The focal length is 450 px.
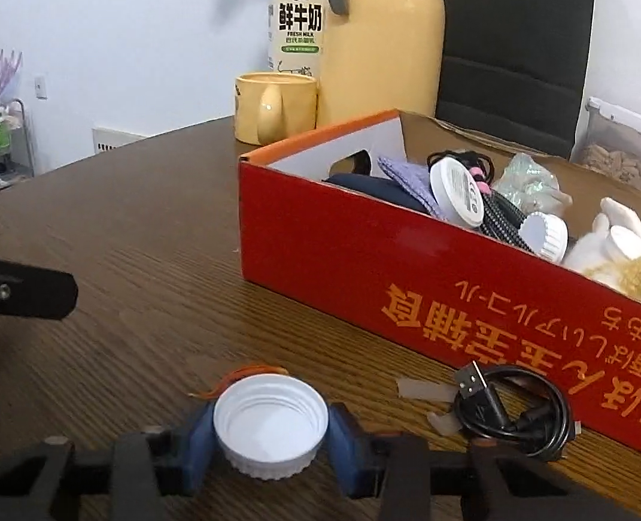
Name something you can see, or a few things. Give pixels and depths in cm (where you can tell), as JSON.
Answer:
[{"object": "orange rubber band", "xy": [252, 371]}, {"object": "wooden table", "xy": [127, 259], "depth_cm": 26.3}, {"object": "white bottle cap", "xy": [270, 424], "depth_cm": 13.2}, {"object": "red cardboard box", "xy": [480, 307], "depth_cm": 17.9}, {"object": "coiled black USB cable", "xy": [516, 412]}]

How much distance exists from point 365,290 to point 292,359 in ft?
0.152

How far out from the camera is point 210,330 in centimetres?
21.2

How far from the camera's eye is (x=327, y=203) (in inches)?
7.77

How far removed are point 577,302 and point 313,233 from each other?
12.1 cm

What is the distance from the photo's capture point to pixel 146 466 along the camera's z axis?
0.240ft

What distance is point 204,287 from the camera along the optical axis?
0.243 m

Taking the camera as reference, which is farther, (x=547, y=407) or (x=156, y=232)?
(x=156, y=232)

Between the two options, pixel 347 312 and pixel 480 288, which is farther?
pixel 347 312

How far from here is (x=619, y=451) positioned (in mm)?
161

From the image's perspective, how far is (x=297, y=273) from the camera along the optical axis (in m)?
0.227

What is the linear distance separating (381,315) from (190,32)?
90.0 cm

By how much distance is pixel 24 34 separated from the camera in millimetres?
1236

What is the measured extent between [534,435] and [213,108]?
91.8 centimetres

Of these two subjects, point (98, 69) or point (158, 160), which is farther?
point (98, 69)

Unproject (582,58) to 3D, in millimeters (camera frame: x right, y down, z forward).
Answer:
(310, -243, 418)

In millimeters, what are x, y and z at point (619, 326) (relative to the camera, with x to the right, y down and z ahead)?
(120, 22, 147)

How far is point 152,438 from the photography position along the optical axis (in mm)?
87
